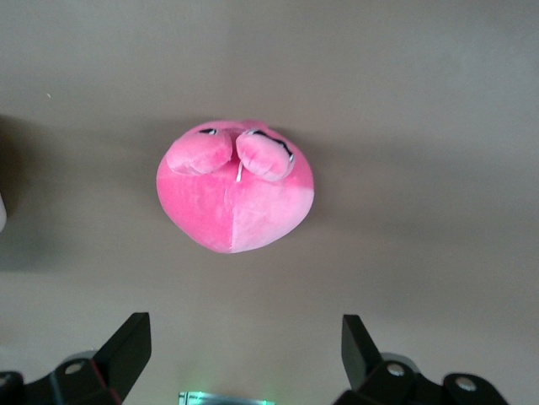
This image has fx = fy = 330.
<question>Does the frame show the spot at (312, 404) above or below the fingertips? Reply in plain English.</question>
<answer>The spot at (312, 404) appears below the fingertips in the frame.</answer>
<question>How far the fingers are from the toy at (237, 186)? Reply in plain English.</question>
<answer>About 7 inches straight-line.</answer>
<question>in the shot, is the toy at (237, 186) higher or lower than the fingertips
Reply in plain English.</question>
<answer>The toy at (237, 186) is higher in the shot.</answer>
